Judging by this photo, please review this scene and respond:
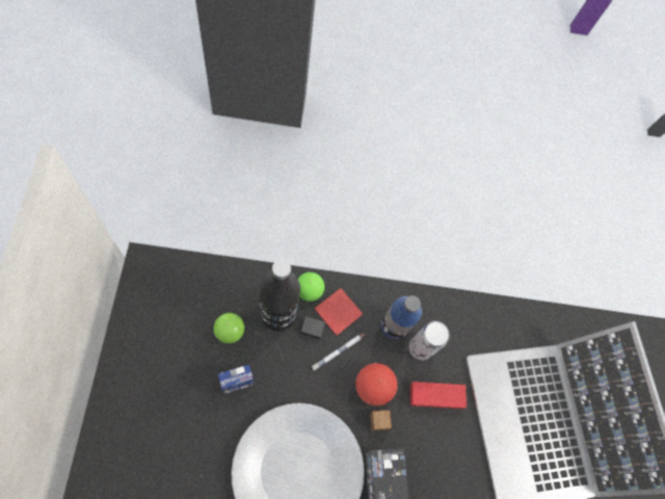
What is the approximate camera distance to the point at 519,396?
127.2cm

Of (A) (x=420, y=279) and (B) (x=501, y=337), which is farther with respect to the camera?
(A) (x=420, y=279)

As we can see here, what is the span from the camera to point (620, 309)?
237.7 cm

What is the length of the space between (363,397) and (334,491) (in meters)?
0.187

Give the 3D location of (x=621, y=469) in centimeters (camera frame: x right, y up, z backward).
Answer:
(56.2, -42.7, -117.0)

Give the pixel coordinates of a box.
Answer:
(236,378)

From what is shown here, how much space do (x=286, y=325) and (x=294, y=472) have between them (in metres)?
0.288

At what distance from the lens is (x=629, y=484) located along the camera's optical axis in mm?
1155

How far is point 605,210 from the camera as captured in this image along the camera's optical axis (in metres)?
2.531

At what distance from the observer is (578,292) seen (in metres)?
2.384

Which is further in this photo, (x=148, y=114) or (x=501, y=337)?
(x=148, y=114)

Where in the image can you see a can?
(429, 340)

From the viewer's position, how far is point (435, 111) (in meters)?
2.624

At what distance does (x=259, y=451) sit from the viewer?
46.65 inches

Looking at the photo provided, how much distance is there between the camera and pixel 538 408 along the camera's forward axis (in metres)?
1.266

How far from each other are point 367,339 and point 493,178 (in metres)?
1.460

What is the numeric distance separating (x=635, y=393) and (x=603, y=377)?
0.236 feet

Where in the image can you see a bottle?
(401, 317)

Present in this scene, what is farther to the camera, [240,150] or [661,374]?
[240,150]

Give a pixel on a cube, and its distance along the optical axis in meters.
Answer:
(380, 420), 1.203 meters

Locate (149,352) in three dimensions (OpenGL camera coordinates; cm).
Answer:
(-37.7, -21.3, -123.9)
